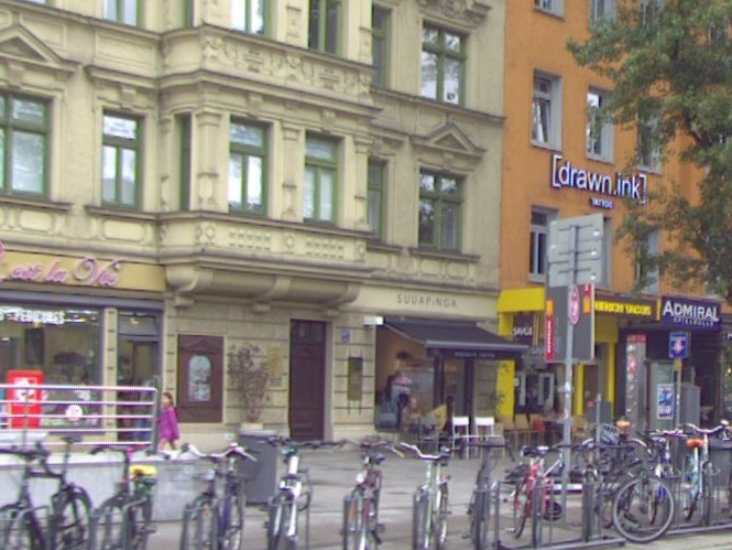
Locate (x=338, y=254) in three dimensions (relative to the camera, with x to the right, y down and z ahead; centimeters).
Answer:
(-52, -39, 2263)

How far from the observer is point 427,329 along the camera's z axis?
2402cm

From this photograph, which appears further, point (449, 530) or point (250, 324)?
point (250, 324)

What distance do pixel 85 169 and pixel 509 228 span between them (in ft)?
34.9

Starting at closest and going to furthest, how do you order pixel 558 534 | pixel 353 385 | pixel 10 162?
pixel 558 534 < pixel 10 162 < pixel 353 385

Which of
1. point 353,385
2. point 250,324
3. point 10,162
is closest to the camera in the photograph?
point 10,162

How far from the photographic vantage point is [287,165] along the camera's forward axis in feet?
72.4

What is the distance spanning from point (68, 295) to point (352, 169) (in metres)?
6.21

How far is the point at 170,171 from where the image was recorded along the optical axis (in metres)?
21.6

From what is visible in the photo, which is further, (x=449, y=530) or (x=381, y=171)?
(x=381, y=171)

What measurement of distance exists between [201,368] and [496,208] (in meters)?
8.73

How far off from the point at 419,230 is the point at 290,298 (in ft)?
12.7

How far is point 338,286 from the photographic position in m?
22.9

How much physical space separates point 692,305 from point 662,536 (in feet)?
61.4

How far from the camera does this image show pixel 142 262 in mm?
21217

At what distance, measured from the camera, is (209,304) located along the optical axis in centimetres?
2218

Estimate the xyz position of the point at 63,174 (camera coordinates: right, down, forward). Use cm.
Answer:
(-546, -170, 2076)

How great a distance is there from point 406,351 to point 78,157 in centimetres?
1106

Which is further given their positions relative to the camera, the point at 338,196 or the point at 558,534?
the point at 338,196

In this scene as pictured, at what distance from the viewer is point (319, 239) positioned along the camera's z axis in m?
22.3

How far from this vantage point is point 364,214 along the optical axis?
23008 mm

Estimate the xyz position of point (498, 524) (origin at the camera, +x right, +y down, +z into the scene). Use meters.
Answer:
(1.45, 2.62, 11.72)

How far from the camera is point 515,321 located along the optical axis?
26.4m
